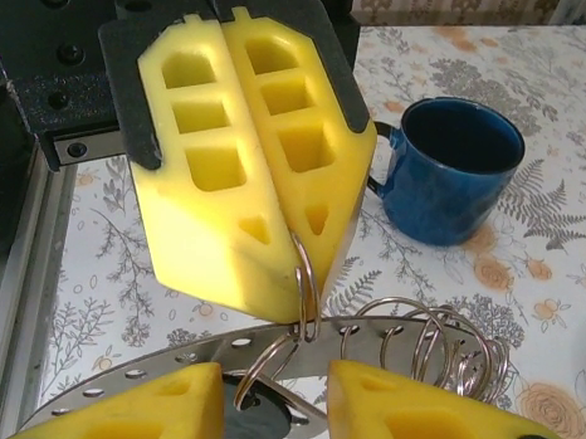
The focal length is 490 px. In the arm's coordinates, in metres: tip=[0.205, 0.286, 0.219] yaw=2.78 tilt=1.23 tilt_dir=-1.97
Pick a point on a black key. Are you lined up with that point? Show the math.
Black key: at (248, 432)
Where the gripper would land if lowered vertically: (271, 411)
Gap right in the image ≈ -0.004 m
Gap up in the image ≈ 0.000 m
Image right, in the arm's axes = (cos(yaw), sin(yaw)) = (cos(2.78), sin(2.78)) = (-0.935, 0.354)
Image up, in the arm's axes = (-sin(yaw), cos(yaw)) = (-0.354, -0.935)
Move = gap right × image right + gap up × image up = -0.004 × (-0.935, 0.354) + 0.000 × (-0.354, -0.935) = (0.004, -0.001) m
Goal = tip + move = (0.205, 0.286) + (0.004, -0.001) = (0.209, 0.285) m
Length of the move = √(0.004² + (-0.001)²) = 0.004 m
Lined up (within 0.02 m)? 0.004 < 0.02, so yes
